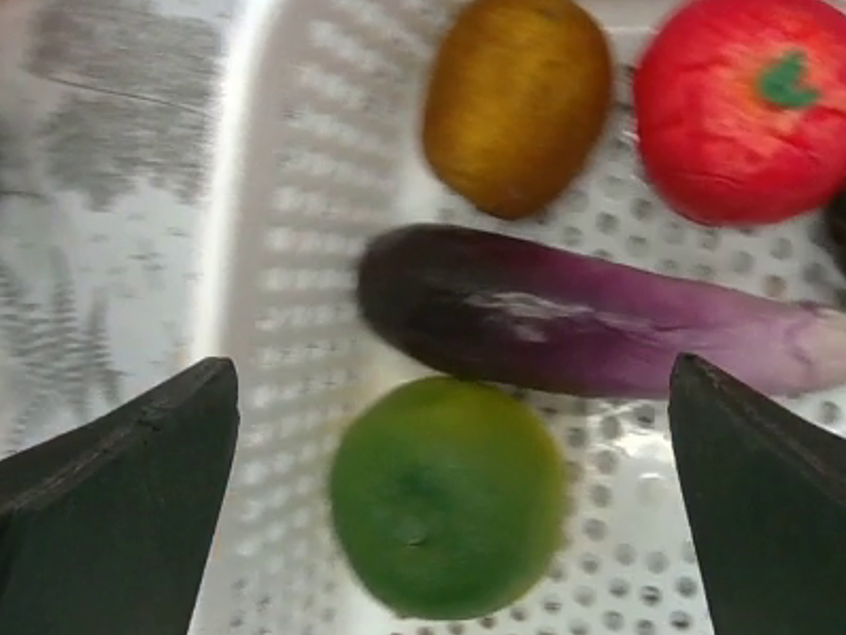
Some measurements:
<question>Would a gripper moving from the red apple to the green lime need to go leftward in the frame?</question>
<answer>yes</answer>
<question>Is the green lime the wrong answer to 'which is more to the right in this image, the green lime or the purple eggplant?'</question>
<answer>yes</answer>
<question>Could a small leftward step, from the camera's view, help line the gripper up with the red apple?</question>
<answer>no</answer>
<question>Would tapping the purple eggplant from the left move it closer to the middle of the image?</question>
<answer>no</answer>
